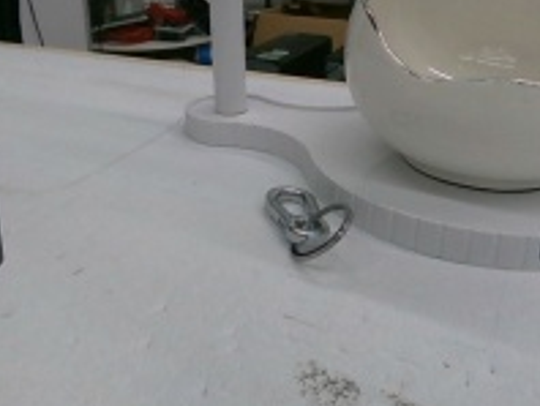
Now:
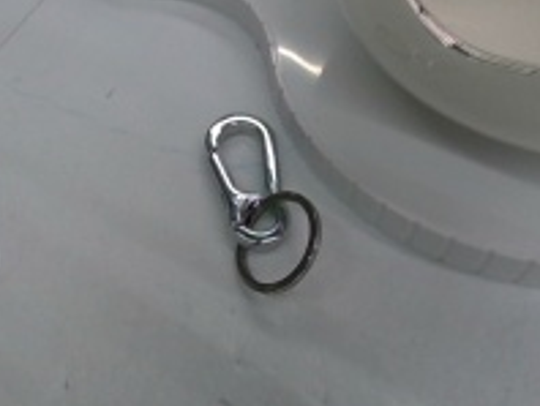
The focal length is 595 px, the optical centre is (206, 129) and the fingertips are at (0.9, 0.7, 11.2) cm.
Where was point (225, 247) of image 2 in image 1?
[282, 247]
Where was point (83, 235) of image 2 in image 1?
[176, 241]
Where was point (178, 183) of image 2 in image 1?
[245, 220]
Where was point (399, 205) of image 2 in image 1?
[406, 210]
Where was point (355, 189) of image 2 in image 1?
[373, 208]
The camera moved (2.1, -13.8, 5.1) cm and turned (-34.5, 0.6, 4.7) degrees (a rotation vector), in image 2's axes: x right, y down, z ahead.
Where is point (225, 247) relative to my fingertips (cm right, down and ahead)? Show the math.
Same point in image 1: (282, 247)
Lens distortion: small
With the camera's turn undone = (282, 247) rotated by (34.5, -0.6, -4.7) degrees = (275, -134)
Disparity in y = -134 - 247 = -381 px
Pixels from centre = -134 - 129 = -263 px
Depth = (focal length * move down - pixels from centre * move ahead) / disparity = (595 * (-13.8) - (-263) * 5.1) / (-381) = (-8211 - (-1341.3)) / (-381) = -6869.7 / (-381) = 18.0 cm
Right of the camera = (x - centre x) * depth / focal length = (225 - 206) * 18.0 / 595 = 0.6 cm
Down from the camera = (y - centre y) * depth / focal length = (247 - 129) * 18.0 / 595 = 3.6 cm
From the fingertips = (right, down, depth) - fingertips = (0.6, 3.6, 18.0) - (0.9, 0.7, 11.2) = (-0.3, 2.9, 6.8) cm
Would closing now pinch that exact spot? no
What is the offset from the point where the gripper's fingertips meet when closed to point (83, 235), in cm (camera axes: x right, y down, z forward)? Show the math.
Same point in image 1: (176, 241)
Lens distortion: small
With the camera's turn undone = (176, 241) rotated by (34.5, -0.6, -4.7) degrees = (161, -131)
Disparity in y = -131 - 235 = -366 px
Pixels from centre = -131 - 129 = -260 px
Depth = (focal length * move down - pixels from centre * move ahead) / disparity = (595 * (-13.8) - (-260) * 5.1) / (-366) = (-8211 - (-1326)) / (-366) = -6885 / (-366) = 18.8 cm
Right of the camera = (x - centre x) * depth / focal length = (83 - 206) * 18.8 / 595 = -3.9 cm
Down from the camera = (y - centre y) * depth / focal length = (235 - 129) * 18.8 / 595 = 3.3 cm
From the fingertips = (right, down, depth) - fingertips = (-3.9, 3.3, 18.8) - (0.9, 0.7, 11.2) = (-4.8, 2.6, 7.6) cm
Would closing now pinch that exact spot? no
